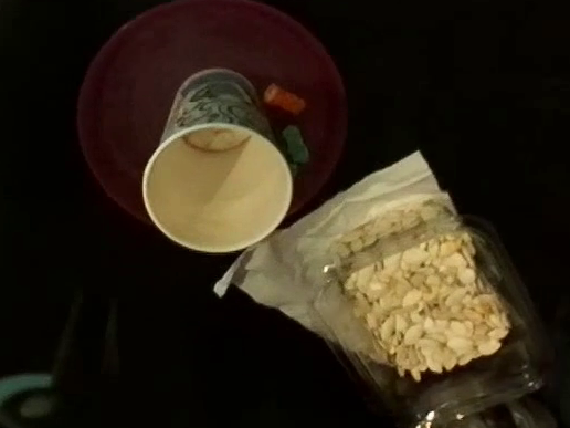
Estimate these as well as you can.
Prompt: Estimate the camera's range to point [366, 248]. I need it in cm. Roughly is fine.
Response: Point [366, 248] sits about 62 centimeters away.

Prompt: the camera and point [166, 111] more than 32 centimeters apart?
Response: Yep.

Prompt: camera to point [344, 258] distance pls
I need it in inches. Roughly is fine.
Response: About 25 inches.

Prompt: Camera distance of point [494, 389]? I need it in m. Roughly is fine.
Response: 0.68 meters.

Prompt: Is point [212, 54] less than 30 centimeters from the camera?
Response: Nope.

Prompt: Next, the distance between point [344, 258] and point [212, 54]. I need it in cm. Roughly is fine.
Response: About 19 centimeters, straight-line.

